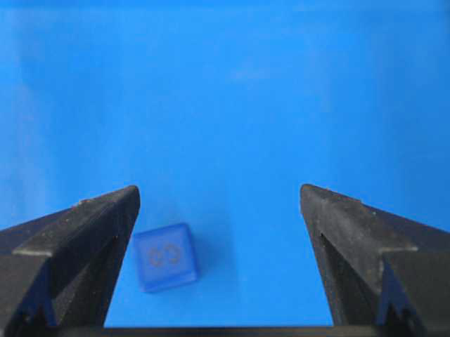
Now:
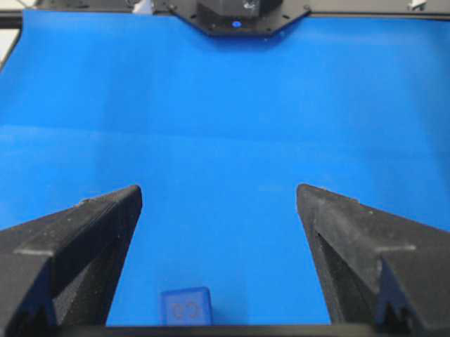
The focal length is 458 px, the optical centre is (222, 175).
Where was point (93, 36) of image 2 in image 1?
out of view
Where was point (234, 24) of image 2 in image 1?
out of view
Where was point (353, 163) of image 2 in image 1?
[357, 40]
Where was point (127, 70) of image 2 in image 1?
out of view
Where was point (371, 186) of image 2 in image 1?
[378, 70]
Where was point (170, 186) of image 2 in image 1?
[137, 87]
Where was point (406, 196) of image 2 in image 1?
[418, 81]
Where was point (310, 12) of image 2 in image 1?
out of view
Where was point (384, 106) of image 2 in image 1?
out of view
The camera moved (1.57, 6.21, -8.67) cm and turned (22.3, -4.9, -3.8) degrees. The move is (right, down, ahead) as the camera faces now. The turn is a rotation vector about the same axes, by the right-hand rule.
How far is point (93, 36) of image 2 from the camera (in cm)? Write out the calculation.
Same point in image 1: out of view, so can't triangulate
Estimated depth ≈ 62.2 cm
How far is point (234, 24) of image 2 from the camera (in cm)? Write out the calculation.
Same point in image 1: out of view, so can't triangulate
Estimated depth ≈ 61.2 cm
